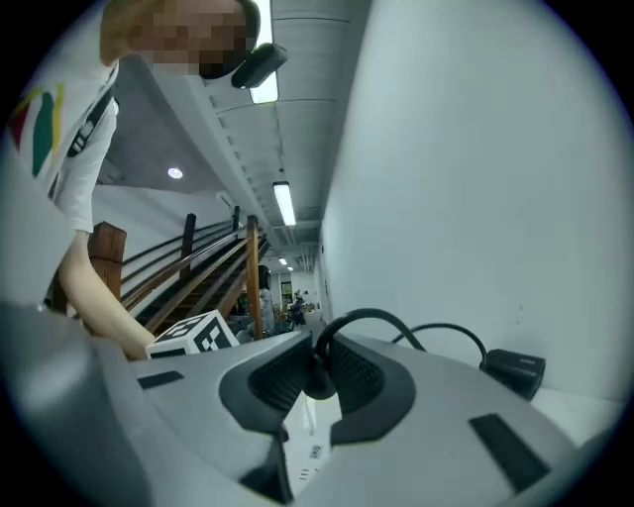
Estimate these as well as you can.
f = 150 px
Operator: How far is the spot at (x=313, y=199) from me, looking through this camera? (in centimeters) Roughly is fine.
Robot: Approximately 272 cm
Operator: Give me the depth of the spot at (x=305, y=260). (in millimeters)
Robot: Approximately 4484 mm
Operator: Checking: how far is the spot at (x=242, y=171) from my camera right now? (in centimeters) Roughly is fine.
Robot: Approximately 176 cm
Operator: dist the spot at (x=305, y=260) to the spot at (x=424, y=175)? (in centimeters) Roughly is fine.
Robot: Approximately 420 cm
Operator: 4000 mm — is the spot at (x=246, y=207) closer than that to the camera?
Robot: Yes
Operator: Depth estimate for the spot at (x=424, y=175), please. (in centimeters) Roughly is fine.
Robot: Approximately 37 cm
